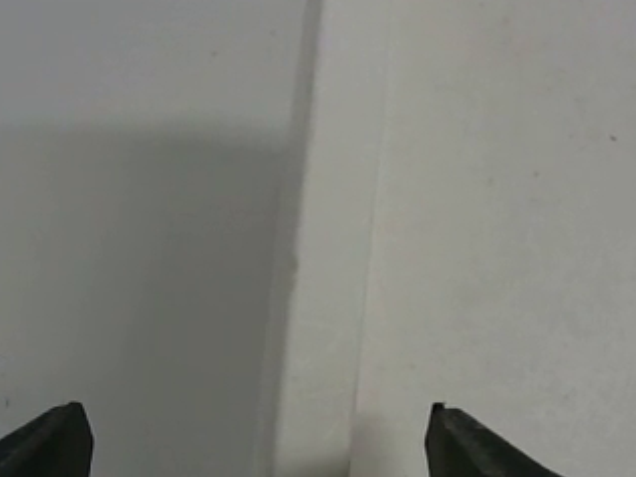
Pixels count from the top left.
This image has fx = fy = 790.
> Which has more distance from the camera: the point at <75, 79> or the point at <628, 399>?
The point at <75, 79> is more distant.
> hey which is further back, the point at <335, 109> or the point at <389, 182>
the point at <389, 182>
> Judging from the image, how far is the point at <335, 109> from the point at <75, 79>? Measure in centimetres.
Looks like 32.9cm.
> How far off is the point at <628, 399> from the point at <389, 182>? Measure in centimetres.
Approximately 7.8cm.
> How far from the camera would you say the point at <496, 61> is? Measure in centimetres.
It's roughly 19.7cm from the lens.
> Find the distance between the point at <620, 218> and the camera. Measure in centimetres.
About 19.3cm.
> i need the depth for the point at <373, 367>
Measure in centimetres.
That's 17.4cm.
> Straight-line distance, the point at <620, 218> to the point at <373, 367>? Measure in centimetres.
roughly 7.1cm
